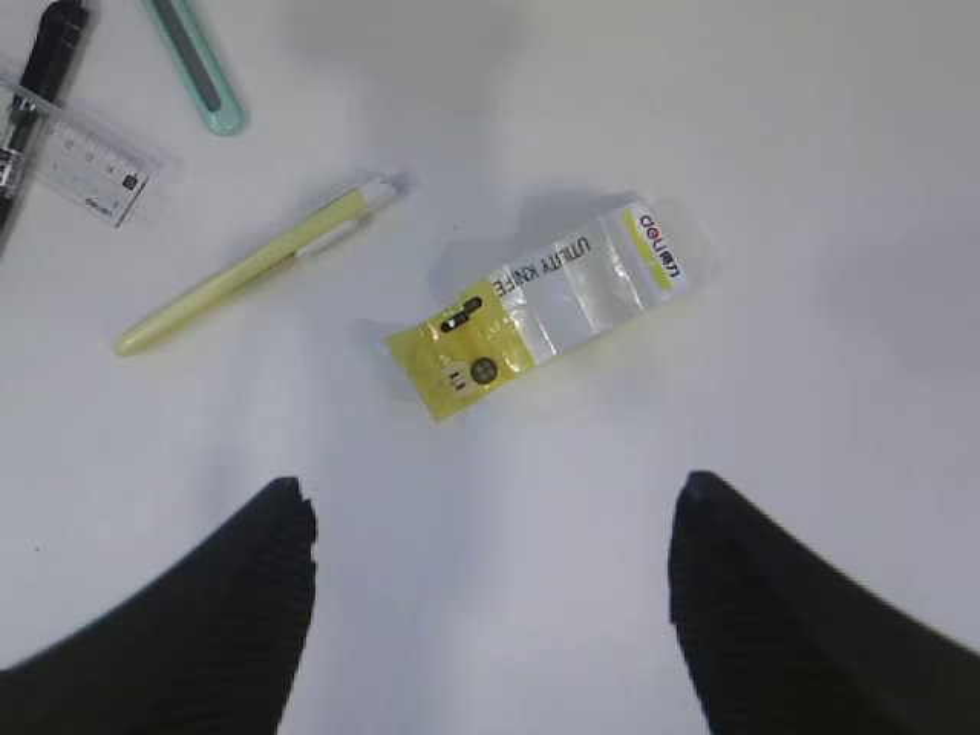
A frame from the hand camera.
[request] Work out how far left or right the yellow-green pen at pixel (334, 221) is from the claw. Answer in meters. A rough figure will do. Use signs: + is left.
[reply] 0.06
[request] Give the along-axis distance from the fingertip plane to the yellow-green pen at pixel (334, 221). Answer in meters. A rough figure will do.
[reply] 0.19
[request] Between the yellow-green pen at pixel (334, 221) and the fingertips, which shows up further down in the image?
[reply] the fingertips
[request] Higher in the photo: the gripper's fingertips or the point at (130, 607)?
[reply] the gripper's fingertips
